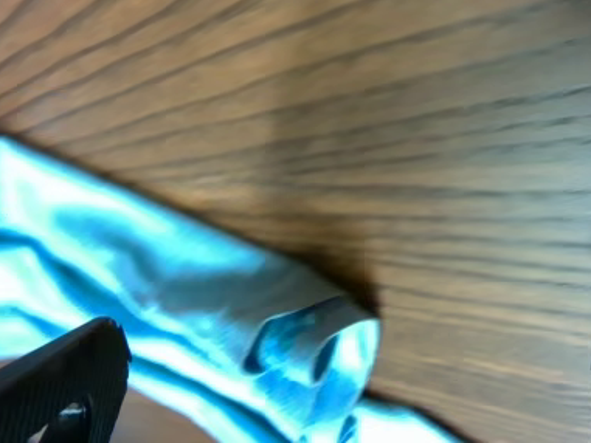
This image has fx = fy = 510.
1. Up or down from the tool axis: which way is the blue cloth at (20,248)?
down
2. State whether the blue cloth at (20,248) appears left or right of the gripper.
left
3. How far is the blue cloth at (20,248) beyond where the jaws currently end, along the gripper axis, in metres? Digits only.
0.097
